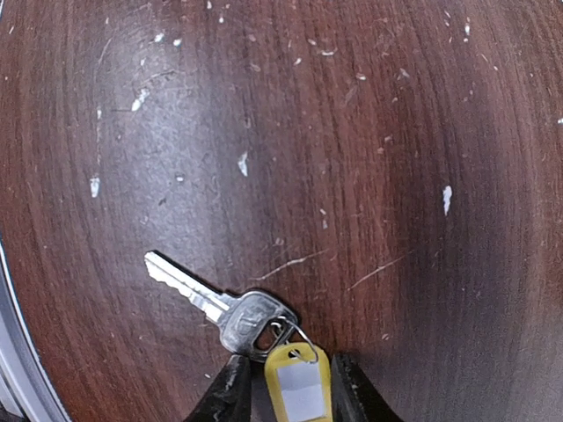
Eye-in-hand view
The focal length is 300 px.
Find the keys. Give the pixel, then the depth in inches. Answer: 251,321, 3.6 inches
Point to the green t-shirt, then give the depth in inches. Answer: I don't see the green t-shirt anywhere in the frame.
